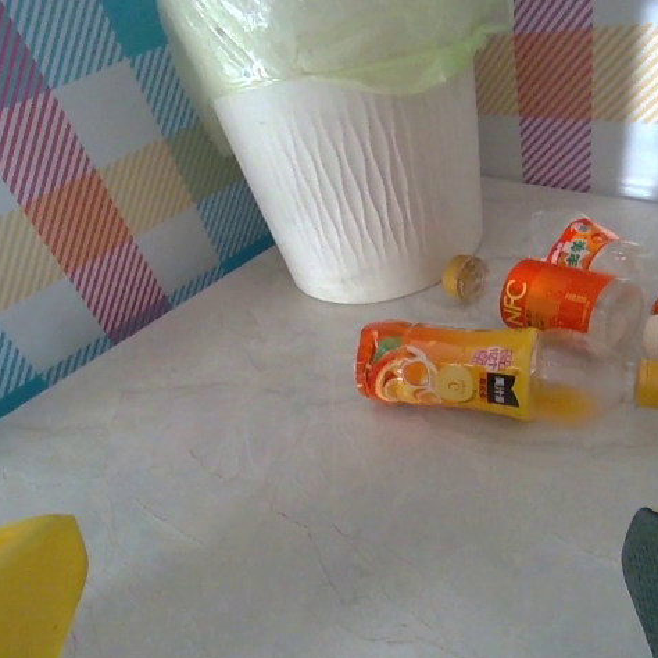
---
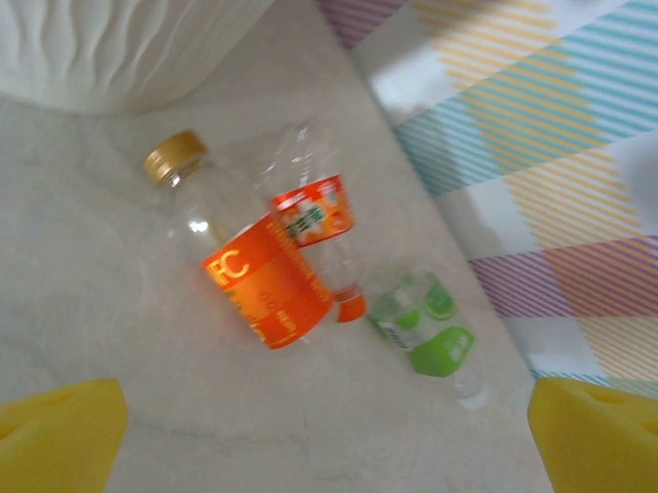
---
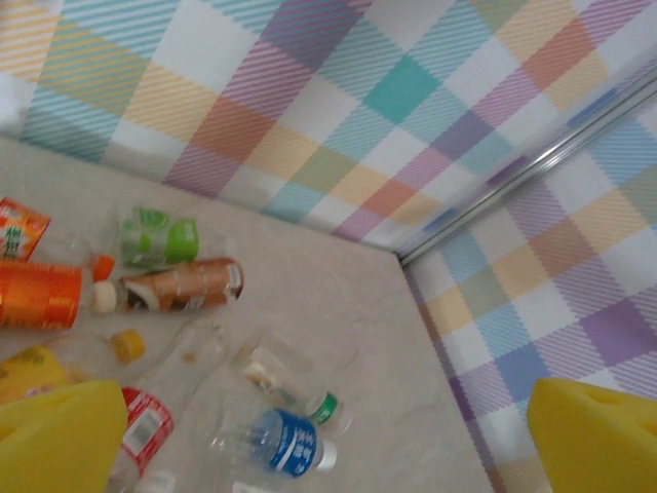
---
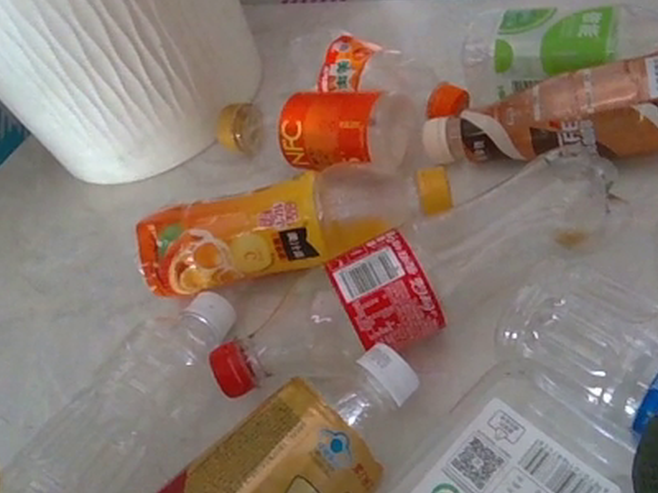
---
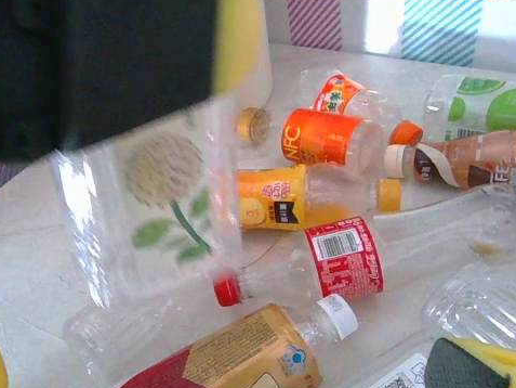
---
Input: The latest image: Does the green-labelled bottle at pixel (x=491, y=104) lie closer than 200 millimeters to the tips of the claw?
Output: no
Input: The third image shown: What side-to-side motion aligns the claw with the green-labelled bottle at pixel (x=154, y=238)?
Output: About 190 millimeters left, I think.
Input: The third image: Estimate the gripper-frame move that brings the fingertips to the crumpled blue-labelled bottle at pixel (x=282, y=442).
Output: Looks like 41 millimeters left, 285 millimeters down and 213 millimeters forward.
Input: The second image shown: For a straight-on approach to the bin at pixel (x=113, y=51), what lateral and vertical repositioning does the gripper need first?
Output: Shift 99 millimeters left and 73 millimeters up.
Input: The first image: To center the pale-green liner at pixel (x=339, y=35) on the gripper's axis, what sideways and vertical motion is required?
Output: Slide 8 millimeters left and 93 millimeters up.
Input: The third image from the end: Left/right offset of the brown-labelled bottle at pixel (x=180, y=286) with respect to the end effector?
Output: Something like 158 millimeters left.
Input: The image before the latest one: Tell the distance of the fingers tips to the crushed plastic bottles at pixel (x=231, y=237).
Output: That's about 318 millimeters.
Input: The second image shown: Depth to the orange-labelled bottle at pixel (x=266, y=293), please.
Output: Roughly 253 millimeters from the viewpoint.
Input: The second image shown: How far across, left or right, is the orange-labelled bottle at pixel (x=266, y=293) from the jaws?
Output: I'd say 36 millimeters left.
